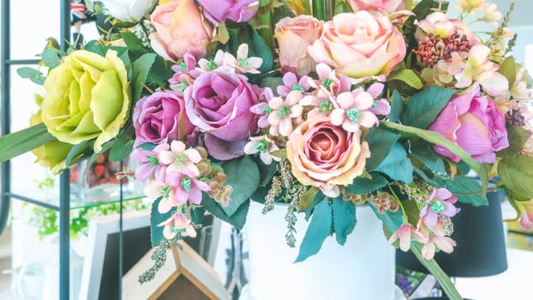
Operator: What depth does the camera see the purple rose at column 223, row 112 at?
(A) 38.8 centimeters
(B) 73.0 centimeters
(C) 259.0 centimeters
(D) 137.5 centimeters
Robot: (B)
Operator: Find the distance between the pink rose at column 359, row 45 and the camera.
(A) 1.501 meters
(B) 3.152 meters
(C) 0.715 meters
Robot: (C)
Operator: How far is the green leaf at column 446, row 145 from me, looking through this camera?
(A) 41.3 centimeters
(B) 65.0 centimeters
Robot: (B)
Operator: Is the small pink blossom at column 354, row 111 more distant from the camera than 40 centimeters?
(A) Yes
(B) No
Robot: (A)
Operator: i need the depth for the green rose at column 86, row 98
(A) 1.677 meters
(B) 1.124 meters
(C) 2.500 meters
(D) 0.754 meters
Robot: (D)
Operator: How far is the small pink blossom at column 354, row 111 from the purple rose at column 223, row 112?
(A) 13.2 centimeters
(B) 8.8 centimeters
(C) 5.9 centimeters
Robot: (A)
